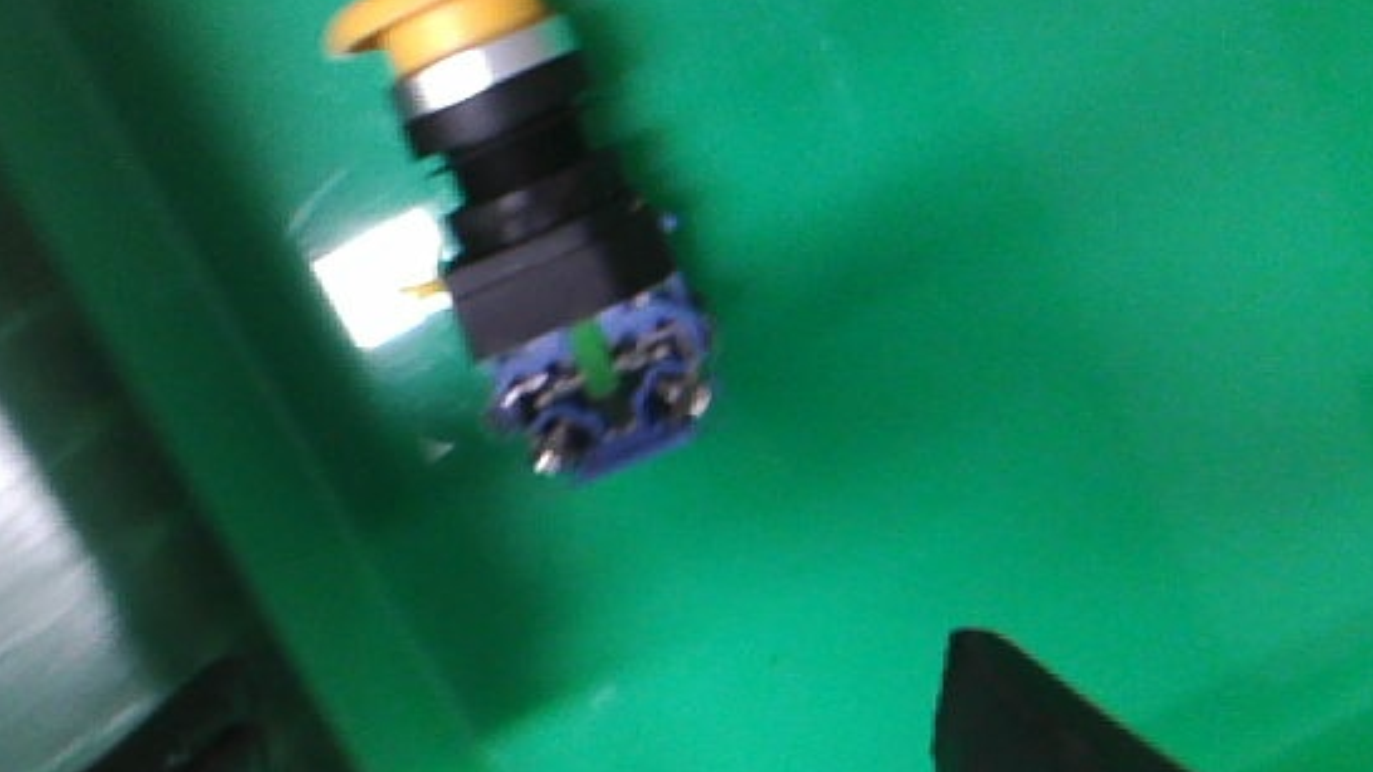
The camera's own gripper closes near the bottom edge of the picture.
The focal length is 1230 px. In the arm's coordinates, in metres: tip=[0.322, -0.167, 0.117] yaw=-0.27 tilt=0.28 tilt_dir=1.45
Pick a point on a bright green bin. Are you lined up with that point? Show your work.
Bright green bin: pixel (974, 282)
Spot straight below the gripper: (630, 532)
Offset right in the image ≈ 0.061 m
Offset up in the image ≈ 0.043 m
Image right, in the arm's axes = (cos(yaw), sin(yaw)) = (cos(-0.27), sin(-0.27)) = (0.964, -0.267)
Image up, in the arm's axes = (-sin(yaw), cos(yaw)) = (0.267, 0.964)
Move = offset right × image right + offset up × image up = 0.061 × (0.964, -0.267) + 0.043 × (0.267, 0.964) = (0.070, 0.025) m
New position = tip + move = (0.322, -0.167) + (0.070, 0.025) = (0.392, -0.142) m
Length of the move = √(0.070² + 0.025²) = 0.074 m
Lined up (within 0.02 m)? 0.074 ≥ 0.02, so no
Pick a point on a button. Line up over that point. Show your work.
Button: pixel (521, 230)
Spot straight below the gripper: (630, 532)
Offset right in the image ≈ -0.014 m
Offset up in the image ≈ 0.052 m
Image right, in the arm's axes = (cos(yaw), sin(yaw)) = (cos(-0.27), sin(-0.27)) = (0.964, -0.267)
Image up, in the arm's axes = (-sin(yaw), cos(yaw)) = (0.267, 0.964)
Move = offset right × image right + offset up × image up = -0.014 × (0.964, -0.267) + 0.052 × (0.267, 0.964) = (0.000, 0.054) m
New position = tip + move = (0.322, -0.167) + (0.000, 0.054) = (0.322, -0.113) m
Length of the move = √(0.000² + 0.054²) = 0.054 m
Lined up already (within 0.02 m)? 0.054 ≥ 0.02, so no
